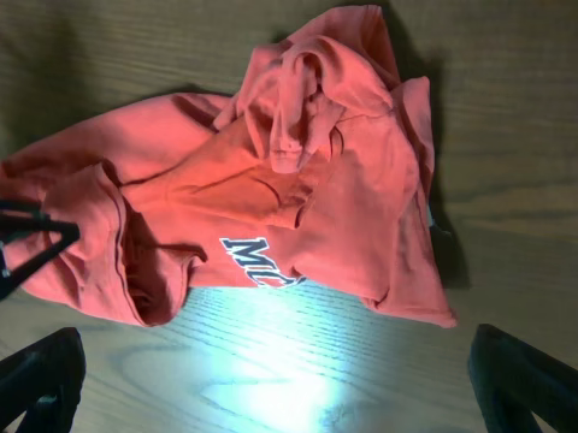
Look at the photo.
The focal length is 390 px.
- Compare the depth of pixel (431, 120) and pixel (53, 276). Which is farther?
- Pixel (53, 276) is deeper.
